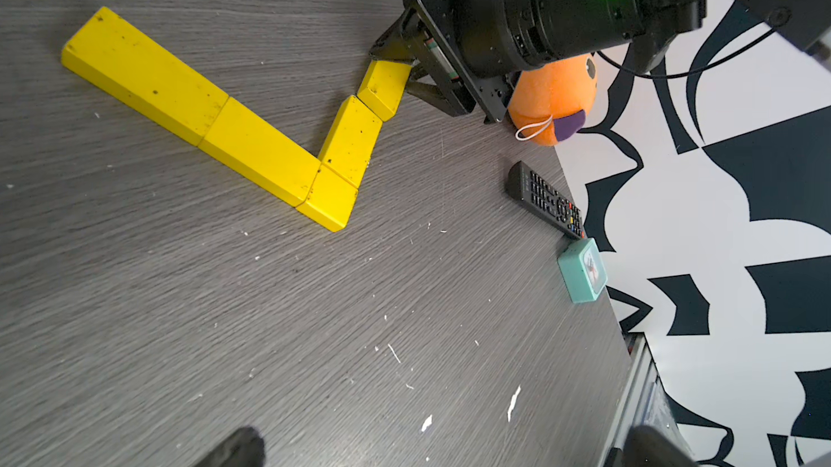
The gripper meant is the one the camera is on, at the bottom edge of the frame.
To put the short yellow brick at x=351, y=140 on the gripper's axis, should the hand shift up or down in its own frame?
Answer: In the gripper's own frame, the vertical direction toward the short yellow brick at x=351, y=140 is up.
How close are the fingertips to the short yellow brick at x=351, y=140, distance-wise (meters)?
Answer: Around 0.213 meters, I'd say.
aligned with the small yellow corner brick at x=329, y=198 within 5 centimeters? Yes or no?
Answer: No
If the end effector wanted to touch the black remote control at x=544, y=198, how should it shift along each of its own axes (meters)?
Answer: You'd move 0.126 meters to the right, 0.075 meters down and 0.354 meters forward.
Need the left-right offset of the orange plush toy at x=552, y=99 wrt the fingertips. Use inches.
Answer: About 4.6 inches to the right.
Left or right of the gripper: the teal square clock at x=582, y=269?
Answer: Right, I think.
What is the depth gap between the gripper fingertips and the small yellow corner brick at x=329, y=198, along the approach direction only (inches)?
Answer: Still 6.5 inches.
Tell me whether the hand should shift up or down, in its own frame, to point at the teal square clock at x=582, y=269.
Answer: In the gripper's frame, pointing straight at the teal square clock at x=582, y=269 requires the gripper to move down.
